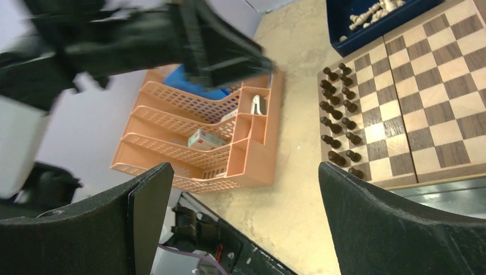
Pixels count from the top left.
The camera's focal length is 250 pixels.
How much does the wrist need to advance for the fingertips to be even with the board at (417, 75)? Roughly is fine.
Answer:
231 millimeters
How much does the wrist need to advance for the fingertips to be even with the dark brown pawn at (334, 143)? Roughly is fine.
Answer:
188 millimeters
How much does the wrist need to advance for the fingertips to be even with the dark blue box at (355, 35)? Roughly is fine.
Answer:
365 millimeters
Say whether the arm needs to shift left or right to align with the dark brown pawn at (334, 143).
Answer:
right
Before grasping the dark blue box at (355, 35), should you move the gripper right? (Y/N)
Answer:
Y
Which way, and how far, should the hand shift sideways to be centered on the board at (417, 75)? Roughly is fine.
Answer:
261 millimeters to the right
